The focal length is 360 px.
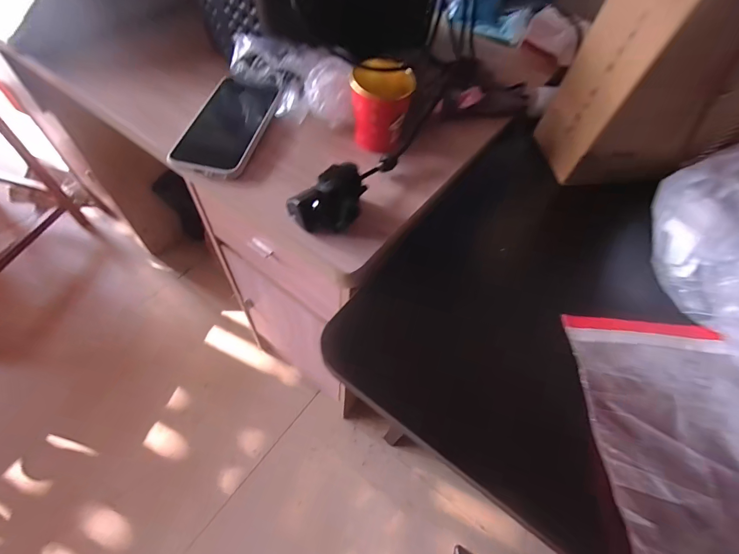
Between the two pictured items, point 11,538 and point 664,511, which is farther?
point 11,538

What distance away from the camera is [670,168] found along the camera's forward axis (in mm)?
379

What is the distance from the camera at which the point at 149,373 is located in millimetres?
963

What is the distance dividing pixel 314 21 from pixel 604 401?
0.481 meters

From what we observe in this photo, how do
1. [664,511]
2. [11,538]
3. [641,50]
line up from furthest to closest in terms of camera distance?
[11,538]
[641,50]
[664,511]

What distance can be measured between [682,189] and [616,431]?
0.826 feet

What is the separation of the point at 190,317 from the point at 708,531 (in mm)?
1134

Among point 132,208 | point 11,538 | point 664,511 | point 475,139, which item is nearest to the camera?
point 664,511

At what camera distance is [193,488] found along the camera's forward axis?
86.7 centimetres

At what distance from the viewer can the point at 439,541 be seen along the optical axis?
872mm

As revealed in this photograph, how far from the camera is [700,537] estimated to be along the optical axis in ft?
0.791

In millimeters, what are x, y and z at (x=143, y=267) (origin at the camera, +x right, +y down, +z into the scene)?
(-751, -30, 1200)

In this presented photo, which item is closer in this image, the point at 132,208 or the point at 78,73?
the point at 78,73

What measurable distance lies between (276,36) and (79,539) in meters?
1.107

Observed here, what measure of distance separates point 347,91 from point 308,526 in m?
0.902

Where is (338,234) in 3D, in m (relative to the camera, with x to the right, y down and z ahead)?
(-0.029, -0.040, 0.338)

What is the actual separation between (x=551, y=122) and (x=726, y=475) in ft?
1.249

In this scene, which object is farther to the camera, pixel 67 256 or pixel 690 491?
pixel 67 256

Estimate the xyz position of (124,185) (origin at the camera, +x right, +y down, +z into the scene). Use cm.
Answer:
(-72.1, -27.0, 106.0)

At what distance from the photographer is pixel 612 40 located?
13.66 inches

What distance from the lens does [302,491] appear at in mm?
872

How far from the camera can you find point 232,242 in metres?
0.614

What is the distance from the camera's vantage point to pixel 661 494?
25.2 centimetres
